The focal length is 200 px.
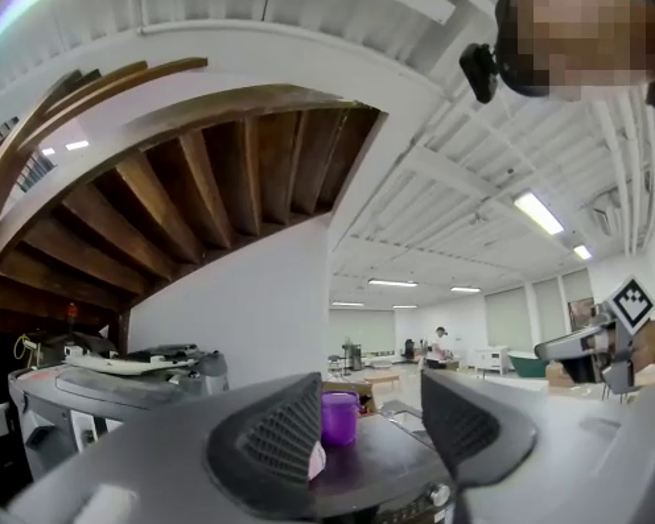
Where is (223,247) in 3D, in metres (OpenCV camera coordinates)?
(-0.878, -0.128, 1.643)

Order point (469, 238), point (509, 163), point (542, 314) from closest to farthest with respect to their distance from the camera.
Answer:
1. point (509, 163)
2. point (469, 238)
3. point (542, 314)

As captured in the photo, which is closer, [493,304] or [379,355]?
[493,304]

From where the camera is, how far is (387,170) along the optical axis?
1.311 metres

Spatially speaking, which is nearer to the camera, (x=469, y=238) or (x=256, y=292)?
(x=256, y=292)

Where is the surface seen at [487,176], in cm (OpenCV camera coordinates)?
(143.2, -83.4, 139.1)

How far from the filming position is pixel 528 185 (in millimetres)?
1175

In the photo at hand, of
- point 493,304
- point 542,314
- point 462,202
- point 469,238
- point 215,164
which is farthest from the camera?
point 493,304

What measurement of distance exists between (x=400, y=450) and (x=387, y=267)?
3.451m

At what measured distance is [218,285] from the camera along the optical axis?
5.282 ft

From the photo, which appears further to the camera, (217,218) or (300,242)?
(300,242)

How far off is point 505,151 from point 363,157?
46.29 inches

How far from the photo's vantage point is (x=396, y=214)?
2.177 m

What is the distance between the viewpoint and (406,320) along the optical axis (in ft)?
20.960

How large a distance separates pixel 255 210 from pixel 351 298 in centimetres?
493.8

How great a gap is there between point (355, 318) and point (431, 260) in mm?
3799

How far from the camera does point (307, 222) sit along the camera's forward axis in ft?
6.571

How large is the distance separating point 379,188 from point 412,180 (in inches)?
16.94

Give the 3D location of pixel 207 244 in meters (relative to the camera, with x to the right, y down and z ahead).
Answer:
(-0.998, -0.149, 1.591)

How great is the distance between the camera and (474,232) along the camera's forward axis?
223.2cm

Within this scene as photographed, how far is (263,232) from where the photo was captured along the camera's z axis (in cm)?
181.0

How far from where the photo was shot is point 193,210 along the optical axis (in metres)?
1.119

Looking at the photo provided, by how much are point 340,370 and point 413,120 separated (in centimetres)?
650.1
